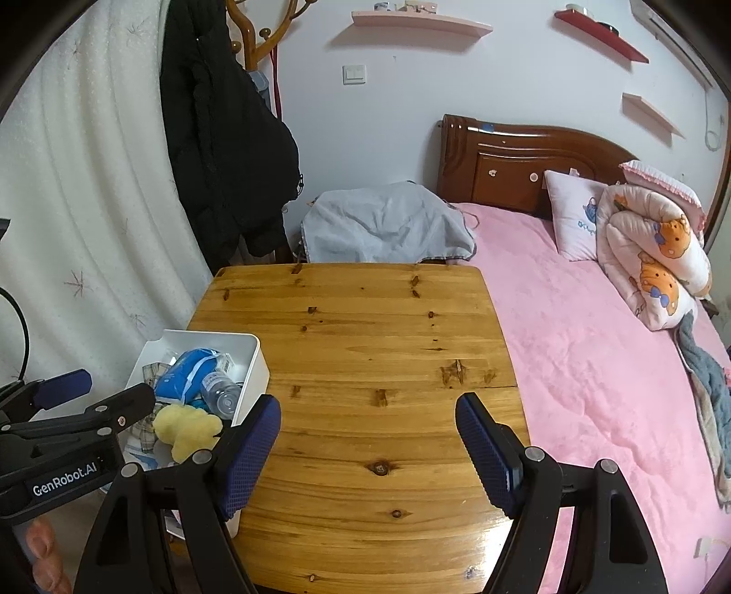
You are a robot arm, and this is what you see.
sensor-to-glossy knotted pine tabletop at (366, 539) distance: 27 centimeters.
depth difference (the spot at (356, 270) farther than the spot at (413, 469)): 27 centimeters.
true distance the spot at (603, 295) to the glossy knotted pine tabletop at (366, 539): 98 centimeters.
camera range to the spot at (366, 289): 57 centimeters.
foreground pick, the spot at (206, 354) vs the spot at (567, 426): The spot at (206, 354).
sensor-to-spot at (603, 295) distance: 71 centimeters.
